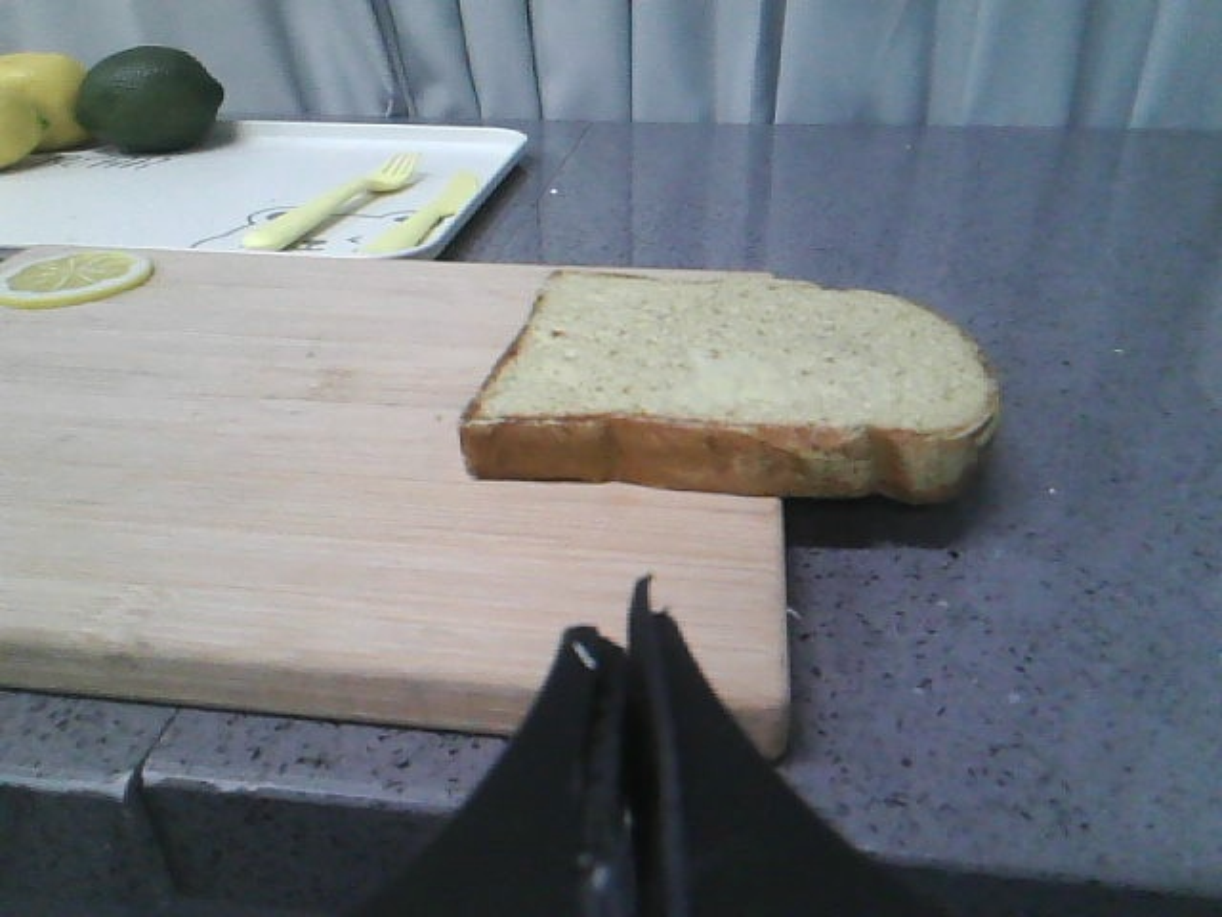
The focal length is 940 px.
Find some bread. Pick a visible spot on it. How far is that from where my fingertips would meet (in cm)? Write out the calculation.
Where the fingertips would meet: pixel (629, 694), depth ≈ 11.7 cm
Bread: pixel (734, 381), depth ≈ 26.5 cm
Forward = object depth − fingertip depth = 26.5 − 11.7 = 14.8 cm
Right of the fingertips ≈ 3.3 cm
Down from the fingertips ≈ -4.8 cm
Straight-line distance = √(forward² + right² + down²) = √(14.8² + 3.3² + (-4.8)²) = 15.9 cm
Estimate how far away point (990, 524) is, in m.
0.261
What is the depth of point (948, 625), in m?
0.225
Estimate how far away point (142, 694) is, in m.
0.205
